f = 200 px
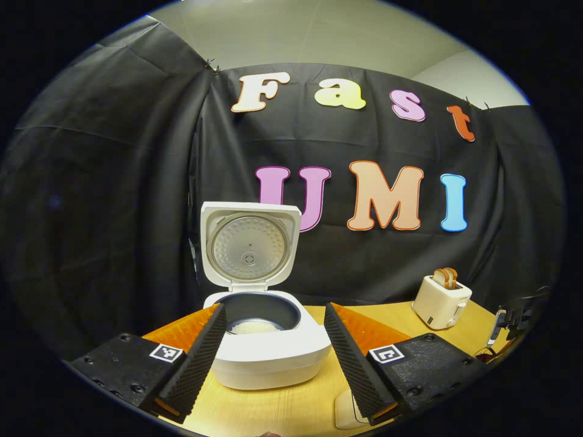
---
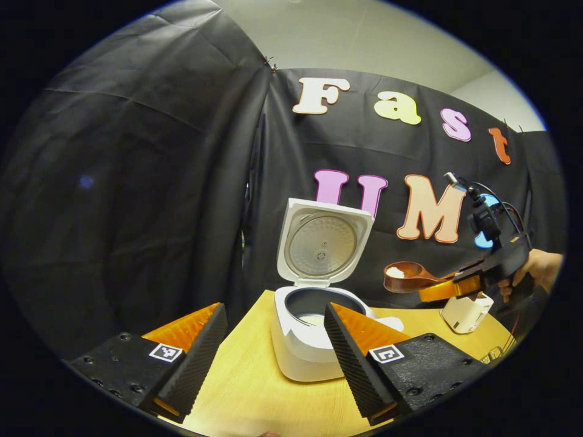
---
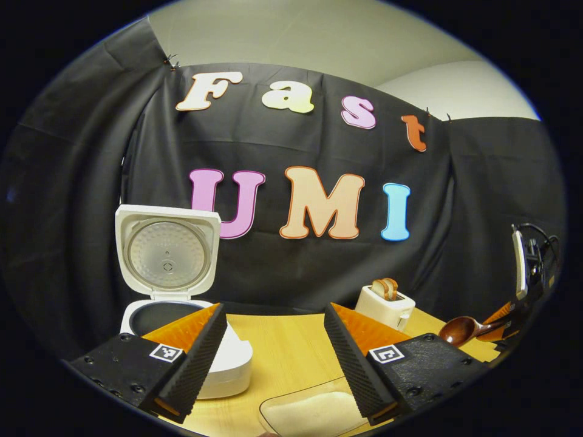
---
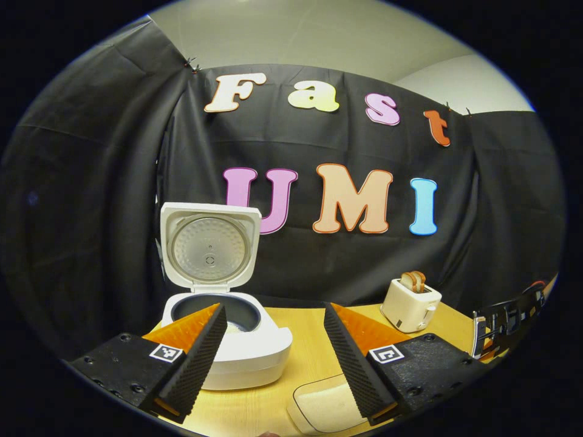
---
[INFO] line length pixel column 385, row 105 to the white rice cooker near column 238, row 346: 1122 mm
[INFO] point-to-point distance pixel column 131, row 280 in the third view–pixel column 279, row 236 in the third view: 536 mm
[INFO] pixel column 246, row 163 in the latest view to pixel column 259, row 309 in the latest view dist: 631 mm
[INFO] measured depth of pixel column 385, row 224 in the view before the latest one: 794 mm
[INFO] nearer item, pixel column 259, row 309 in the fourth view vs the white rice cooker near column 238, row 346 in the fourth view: the white rice cooker near column 238, row 346 in the fourth view
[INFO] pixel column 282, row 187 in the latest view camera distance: 755 mm
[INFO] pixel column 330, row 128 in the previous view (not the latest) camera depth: 741 mm
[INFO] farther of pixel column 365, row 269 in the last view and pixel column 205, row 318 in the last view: pixel column 365, row 269 in the last view
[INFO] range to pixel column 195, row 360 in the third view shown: 63 mm
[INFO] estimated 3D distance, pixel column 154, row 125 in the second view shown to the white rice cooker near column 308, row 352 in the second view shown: 592 mm
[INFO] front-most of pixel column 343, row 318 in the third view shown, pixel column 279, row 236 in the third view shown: pixel column 343, row 318 in the third view shown
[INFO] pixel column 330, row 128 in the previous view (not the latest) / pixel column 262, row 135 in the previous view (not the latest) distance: 293 mm
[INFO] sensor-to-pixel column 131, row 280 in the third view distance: 309 mm
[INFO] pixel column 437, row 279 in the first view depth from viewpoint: 488 mm
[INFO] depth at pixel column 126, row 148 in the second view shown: 262 mm
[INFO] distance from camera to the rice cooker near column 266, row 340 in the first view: 229 mm
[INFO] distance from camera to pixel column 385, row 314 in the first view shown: 554 mm
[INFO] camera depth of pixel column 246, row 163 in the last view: 766 mm
